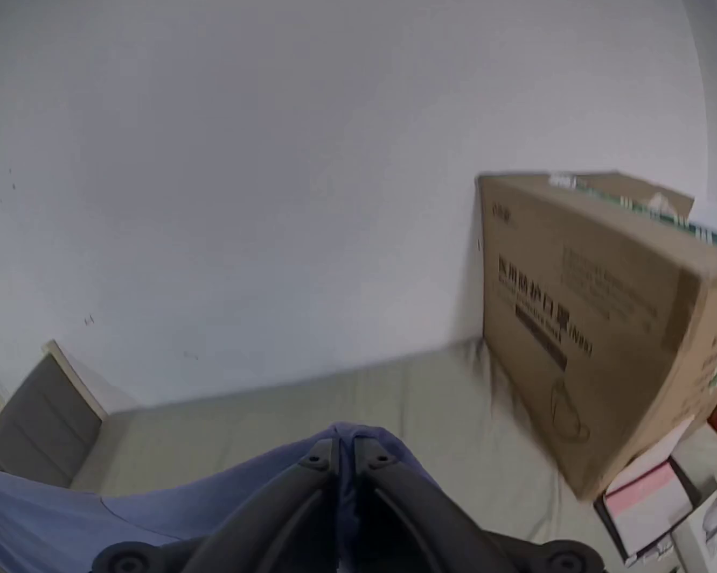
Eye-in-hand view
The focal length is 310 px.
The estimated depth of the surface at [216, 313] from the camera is 79.9 centimetres.
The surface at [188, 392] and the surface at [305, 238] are 68.0 centimetres apart.
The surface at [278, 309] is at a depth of 81.8 centimetres.
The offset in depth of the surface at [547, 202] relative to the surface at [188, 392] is -42.5 centimetres.
